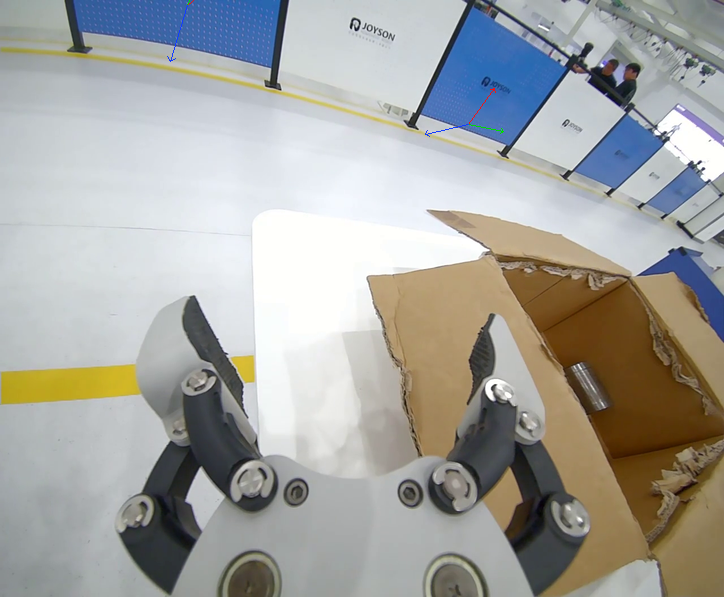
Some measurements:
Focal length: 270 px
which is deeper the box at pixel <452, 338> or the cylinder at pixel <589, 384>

the cylinder

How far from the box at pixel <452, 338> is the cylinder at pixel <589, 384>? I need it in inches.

13.1 in

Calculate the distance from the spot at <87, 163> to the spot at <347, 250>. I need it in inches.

60.2 in

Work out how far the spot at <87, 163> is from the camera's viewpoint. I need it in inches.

45.5 in

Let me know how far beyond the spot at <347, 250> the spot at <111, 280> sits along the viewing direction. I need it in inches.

20.0 in

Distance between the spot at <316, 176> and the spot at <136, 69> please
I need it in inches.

59.8 in

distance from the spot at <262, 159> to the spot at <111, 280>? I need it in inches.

43.1 in

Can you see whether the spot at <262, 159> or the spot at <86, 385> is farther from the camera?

the spot at <262, 159>

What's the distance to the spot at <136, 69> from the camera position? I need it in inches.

67.4 in

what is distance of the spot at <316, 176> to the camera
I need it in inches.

67.1 in

